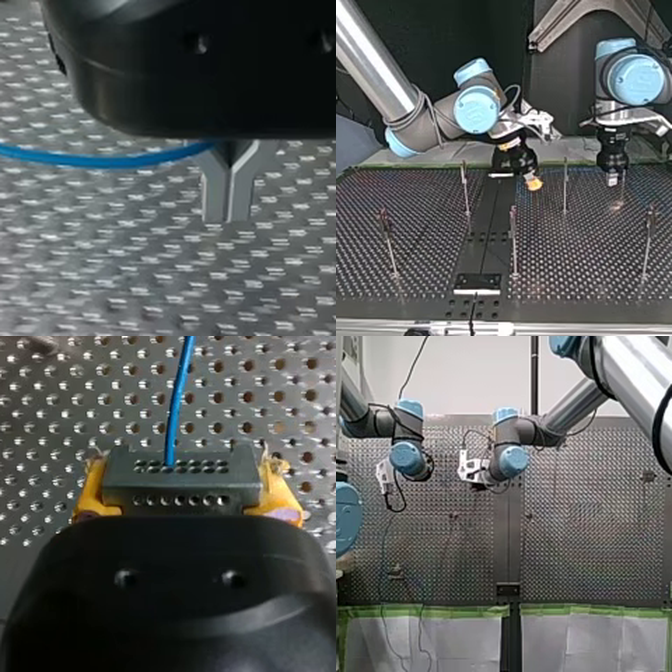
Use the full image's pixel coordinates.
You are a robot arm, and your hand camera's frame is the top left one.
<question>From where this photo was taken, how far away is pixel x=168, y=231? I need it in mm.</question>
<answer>I'd say 329 millimetres.</answer>
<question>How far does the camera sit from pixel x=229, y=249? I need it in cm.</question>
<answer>32.4 centimetres, roughly.</answer>
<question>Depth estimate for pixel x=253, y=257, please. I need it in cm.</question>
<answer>Roughly 32.2 centimetres.</answer>
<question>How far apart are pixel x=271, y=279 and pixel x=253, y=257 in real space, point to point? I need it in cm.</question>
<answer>Roughly 1.7 centimetres.</answer>
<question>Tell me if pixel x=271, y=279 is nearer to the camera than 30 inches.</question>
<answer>Yes</answer>
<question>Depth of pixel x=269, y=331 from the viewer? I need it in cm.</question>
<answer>The camera is 29.4 centimetres from pixel x=269, y=331.</answer>
